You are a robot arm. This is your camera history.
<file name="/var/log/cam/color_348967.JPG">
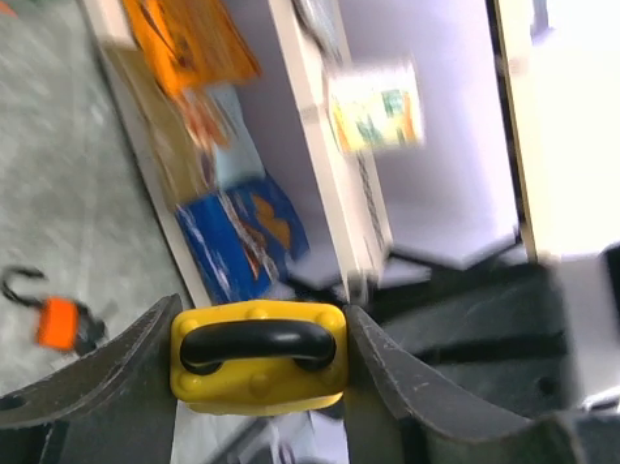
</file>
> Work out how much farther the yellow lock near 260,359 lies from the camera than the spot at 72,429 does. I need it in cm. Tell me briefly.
Approximately 6.3 cm.
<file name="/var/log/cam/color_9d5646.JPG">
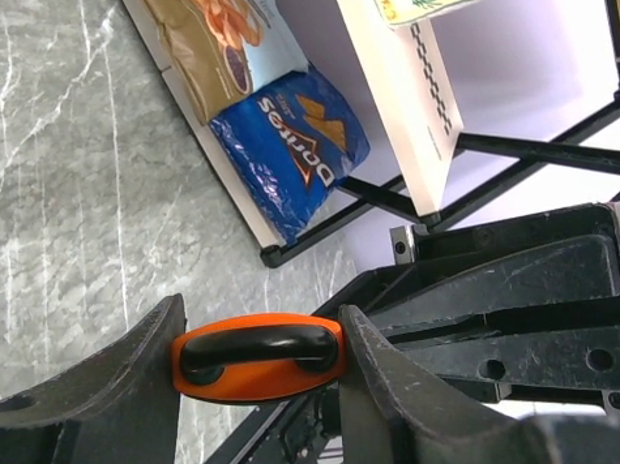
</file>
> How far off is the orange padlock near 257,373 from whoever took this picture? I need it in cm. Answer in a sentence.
The depth is 13.0 cm.
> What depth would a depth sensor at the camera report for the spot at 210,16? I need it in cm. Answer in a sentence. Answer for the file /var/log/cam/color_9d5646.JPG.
I'd say 53.7 cm.
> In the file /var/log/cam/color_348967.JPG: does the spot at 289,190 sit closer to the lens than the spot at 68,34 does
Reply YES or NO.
NO
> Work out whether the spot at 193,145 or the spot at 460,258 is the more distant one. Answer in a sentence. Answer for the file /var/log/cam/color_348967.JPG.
The spot at 460,258 is further.
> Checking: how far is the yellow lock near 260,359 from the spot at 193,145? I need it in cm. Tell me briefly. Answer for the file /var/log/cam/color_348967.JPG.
Somewhere around 51.4 cm.
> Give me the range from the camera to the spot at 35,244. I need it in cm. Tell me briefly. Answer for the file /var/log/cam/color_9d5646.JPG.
Looks like 38.8 cm.
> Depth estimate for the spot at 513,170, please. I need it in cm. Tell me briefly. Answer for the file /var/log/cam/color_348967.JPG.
Around 52.7 cm.
